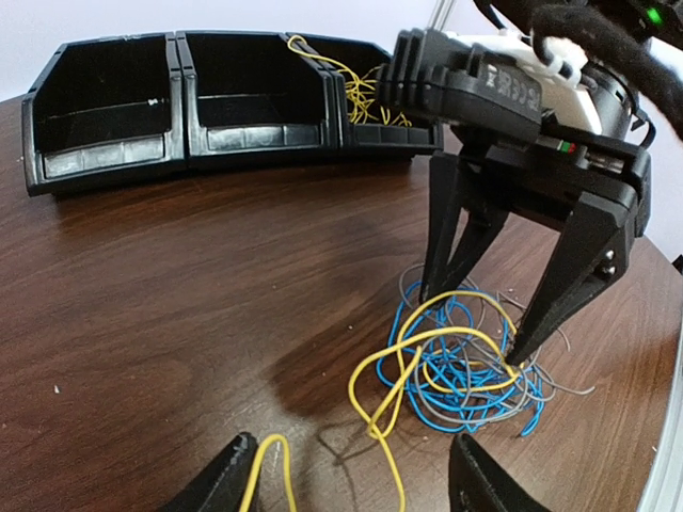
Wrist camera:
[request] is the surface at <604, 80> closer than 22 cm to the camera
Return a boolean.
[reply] True
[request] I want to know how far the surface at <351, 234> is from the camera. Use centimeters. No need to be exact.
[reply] About 27 cm.
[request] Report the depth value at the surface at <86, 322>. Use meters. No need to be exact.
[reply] About 0.16 m.
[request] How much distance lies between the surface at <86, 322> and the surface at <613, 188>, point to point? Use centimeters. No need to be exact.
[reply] About 26 cm.
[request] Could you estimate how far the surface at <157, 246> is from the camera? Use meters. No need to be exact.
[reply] About 0.21 m.
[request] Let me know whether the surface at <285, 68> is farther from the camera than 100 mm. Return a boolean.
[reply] True
